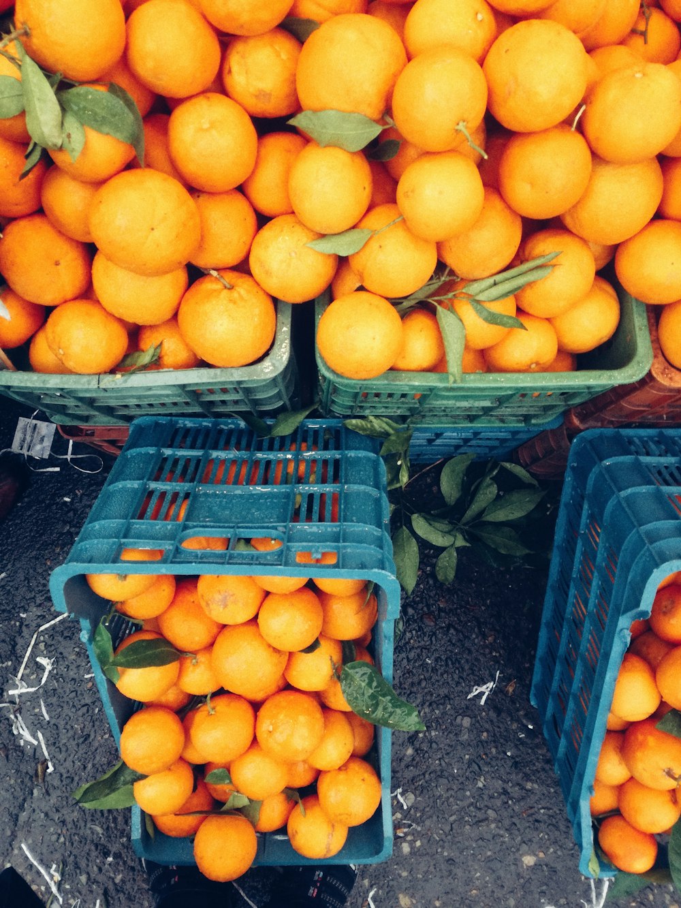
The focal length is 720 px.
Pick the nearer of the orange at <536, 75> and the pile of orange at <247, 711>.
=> The orange.
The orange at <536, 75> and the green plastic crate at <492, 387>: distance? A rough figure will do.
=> 26 centimeters.
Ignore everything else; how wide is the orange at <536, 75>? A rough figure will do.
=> 8 centimeters.
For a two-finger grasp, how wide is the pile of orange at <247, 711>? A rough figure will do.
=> 29 centimeters.
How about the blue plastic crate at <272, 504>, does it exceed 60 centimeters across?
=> No.
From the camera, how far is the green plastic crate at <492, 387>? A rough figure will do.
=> 67 centimeters.
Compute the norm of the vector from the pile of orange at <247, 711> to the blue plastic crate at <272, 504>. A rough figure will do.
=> 22 centimeters.
